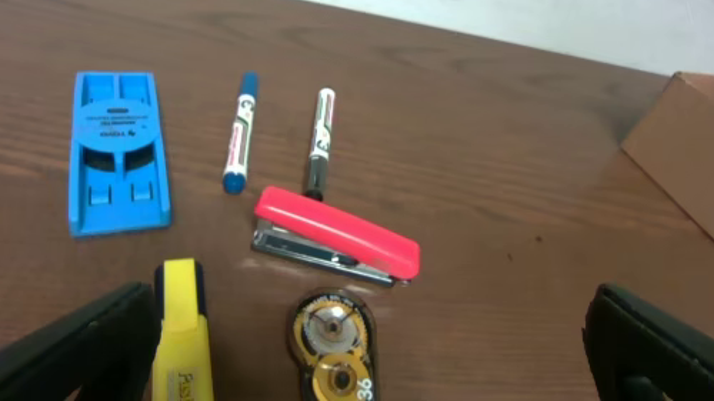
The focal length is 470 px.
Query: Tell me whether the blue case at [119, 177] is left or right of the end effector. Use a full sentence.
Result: To grasp the blue case at [119, 177], the jaws have to slide left.
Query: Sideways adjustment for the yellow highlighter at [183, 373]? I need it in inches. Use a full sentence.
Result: The side offset from the fingertips to the yellow highlighter at [183, 373] works out to 3.3 inches left.
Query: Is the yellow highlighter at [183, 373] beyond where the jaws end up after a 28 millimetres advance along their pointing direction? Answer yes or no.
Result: yes
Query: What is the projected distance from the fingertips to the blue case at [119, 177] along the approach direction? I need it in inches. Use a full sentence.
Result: The approach-axis offset between the TCP and the blue case at [119, 177] is 6.8 inches.
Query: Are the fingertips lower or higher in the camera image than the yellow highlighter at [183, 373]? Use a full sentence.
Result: The fingertips are higher in the camera image.
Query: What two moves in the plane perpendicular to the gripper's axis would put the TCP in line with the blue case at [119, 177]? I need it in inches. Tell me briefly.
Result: Shift 6.0 inches left and 2.8 inches down.
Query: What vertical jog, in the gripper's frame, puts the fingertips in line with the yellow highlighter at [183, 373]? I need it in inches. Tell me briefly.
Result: Move the gripper 4.4 inches down.
